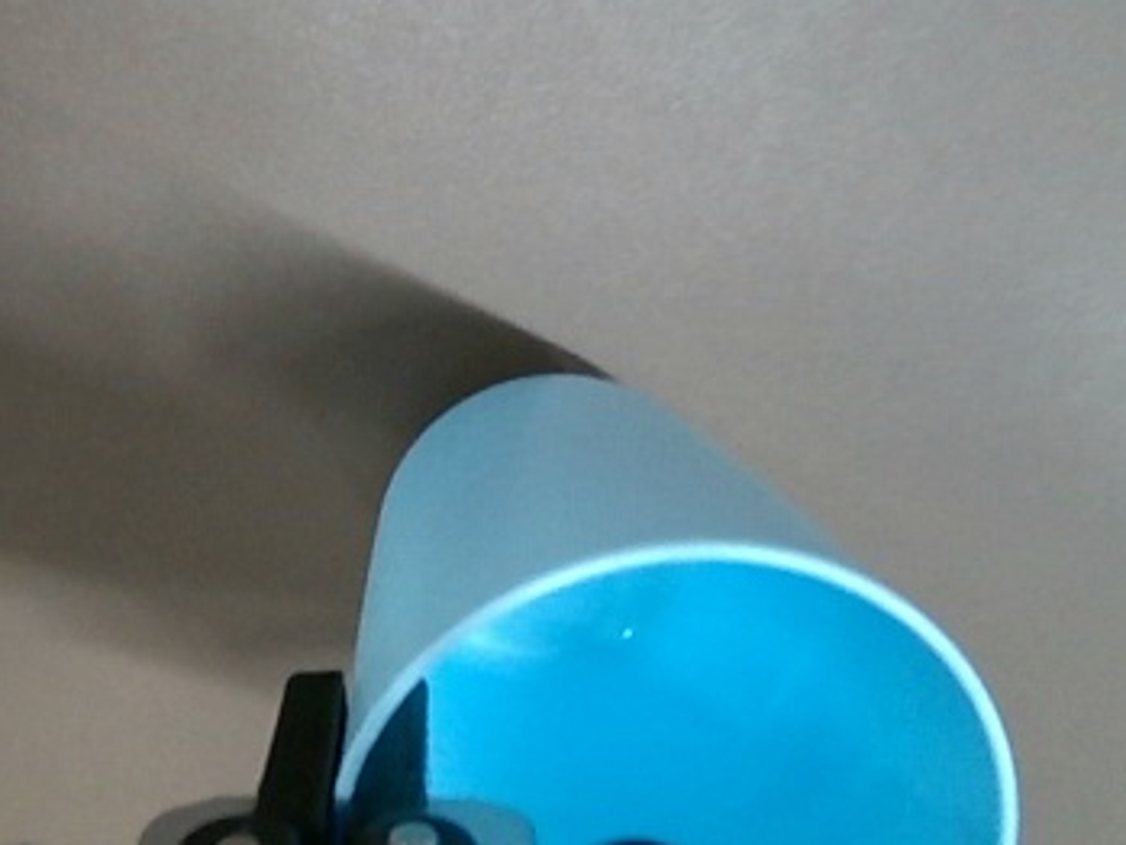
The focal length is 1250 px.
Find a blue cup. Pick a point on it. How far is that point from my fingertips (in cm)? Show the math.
Where the fingertips would meet: pixel (358, 736), depth: about 16.4 cm
Blue cup: pixel (643, 649), depth: about 20.4 cm
Forward = object depth - fingertip depth = 20.4 - 16.4 = 4.0 cm
Right of the fingertips: about 4.4 cm
Down from the fingertips: about 0.0 cm
Distance = sqrt(forward^2 + right^2 + down^2) = sqrt(4.0^2 + 4.4^2 + 0.0^2) = 5.9 cm
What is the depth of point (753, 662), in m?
0.182
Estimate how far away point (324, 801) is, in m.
0.130
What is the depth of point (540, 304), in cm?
19.3
